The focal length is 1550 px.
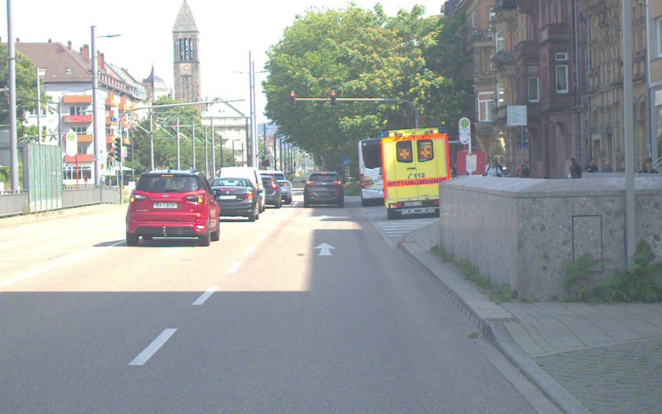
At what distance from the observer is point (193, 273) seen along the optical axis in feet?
78.6

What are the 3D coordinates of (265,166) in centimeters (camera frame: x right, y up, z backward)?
(-255, 157, -5981)

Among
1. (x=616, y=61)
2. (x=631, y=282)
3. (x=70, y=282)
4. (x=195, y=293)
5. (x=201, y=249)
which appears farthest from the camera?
(x=616, y=61)

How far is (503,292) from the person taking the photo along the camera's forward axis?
59.5 feet

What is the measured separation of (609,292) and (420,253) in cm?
1271

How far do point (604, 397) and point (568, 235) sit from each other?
657cm

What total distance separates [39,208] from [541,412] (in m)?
48.6

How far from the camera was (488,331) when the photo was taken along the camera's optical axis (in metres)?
15.0

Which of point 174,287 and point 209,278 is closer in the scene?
point 174,287

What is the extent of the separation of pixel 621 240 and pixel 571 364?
193 inches

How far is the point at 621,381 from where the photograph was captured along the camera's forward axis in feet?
36.9

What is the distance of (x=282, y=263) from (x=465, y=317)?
10237 millimetres

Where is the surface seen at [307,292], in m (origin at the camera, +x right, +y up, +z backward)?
(-0.31, -1.11, -20.25)

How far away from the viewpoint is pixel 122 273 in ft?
77.9

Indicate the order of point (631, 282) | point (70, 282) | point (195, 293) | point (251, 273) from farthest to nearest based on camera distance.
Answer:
point (251, 273) → point (70, 282) → point (195, 293) → point (631, 282)

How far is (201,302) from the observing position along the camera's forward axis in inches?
729

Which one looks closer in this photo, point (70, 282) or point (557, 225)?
point (557, 225)

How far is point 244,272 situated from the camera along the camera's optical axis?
24.3 metres

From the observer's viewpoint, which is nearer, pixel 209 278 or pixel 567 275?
pixel 567 275

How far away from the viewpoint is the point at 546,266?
1694 cm

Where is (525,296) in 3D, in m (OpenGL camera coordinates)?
(2.16, -0.99, -17.19)

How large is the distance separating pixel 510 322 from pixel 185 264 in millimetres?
12102

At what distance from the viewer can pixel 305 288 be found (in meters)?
20.7
